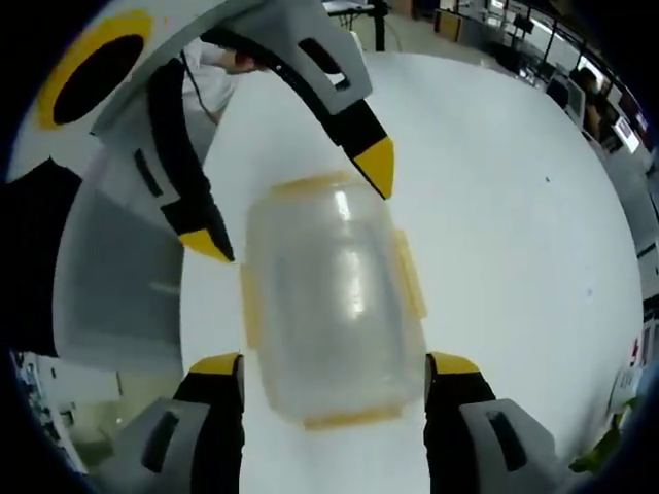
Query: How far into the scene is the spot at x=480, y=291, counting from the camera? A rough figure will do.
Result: ~19 centimeters
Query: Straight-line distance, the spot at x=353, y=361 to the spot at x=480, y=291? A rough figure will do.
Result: ~15 centimeters
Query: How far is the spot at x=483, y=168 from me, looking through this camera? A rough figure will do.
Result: ~24 centimeters
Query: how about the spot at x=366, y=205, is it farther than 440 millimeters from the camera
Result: No
